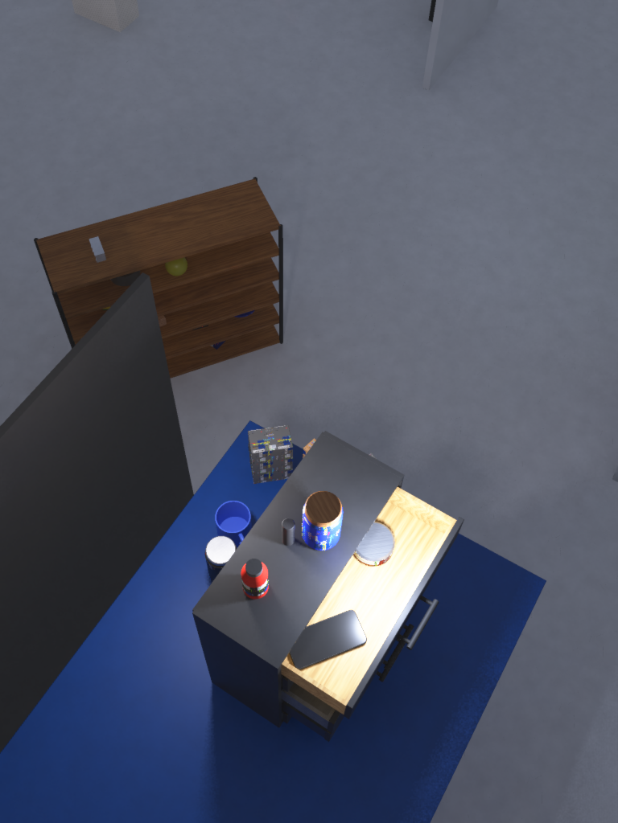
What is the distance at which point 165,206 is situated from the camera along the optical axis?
2.982 m

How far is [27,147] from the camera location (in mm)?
4073

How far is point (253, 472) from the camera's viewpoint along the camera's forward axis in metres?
2.207

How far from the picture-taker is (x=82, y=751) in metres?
1.910

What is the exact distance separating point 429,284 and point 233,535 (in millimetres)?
1937

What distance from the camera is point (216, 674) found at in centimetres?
189.1

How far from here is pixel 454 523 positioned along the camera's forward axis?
1.703 metres

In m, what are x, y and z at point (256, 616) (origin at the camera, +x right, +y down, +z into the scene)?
(-0.095, 0.371, 1.568)

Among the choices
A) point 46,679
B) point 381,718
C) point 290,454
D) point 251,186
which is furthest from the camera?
point 251,186

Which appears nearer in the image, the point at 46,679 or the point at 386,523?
the point at 386,523

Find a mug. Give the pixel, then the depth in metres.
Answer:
(233,521), 2.200 metres

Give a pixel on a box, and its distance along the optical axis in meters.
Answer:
(270,454), 2.140 meters

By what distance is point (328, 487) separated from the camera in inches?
67.22

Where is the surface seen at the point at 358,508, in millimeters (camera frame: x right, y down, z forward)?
(96, 188, 1685)

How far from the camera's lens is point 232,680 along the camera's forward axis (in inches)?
72.28

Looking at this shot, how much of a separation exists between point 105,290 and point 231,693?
1.535m

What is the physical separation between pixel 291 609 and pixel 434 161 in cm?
301.0

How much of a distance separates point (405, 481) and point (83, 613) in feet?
4.030

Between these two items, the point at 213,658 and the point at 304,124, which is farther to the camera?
the point at 304,124
